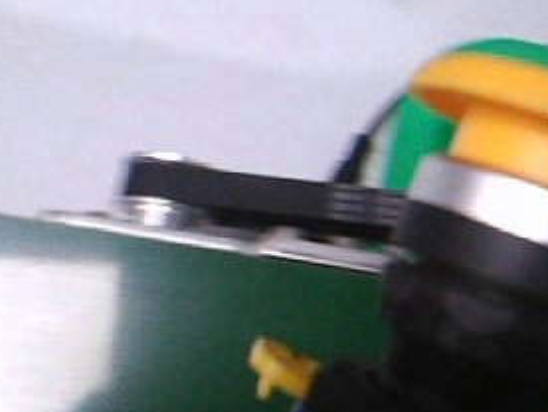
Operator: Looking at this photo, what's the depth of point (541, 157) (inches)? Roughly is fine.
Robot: Its depth is about 4 in.
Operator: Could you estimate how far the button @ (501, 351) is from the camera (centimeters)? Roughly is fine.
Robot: Its depth is about 10 cm.
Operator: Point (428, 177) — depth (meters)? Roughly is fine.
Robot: Maybe 0.11 m.
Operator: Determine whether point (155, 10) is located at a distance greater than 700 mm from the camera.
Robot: No.
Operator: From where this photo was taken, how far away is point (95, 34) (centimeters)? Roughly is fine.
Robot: 32 cm or so.
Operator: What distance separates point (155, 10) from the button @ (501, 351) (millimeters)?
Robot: approx 243 mm
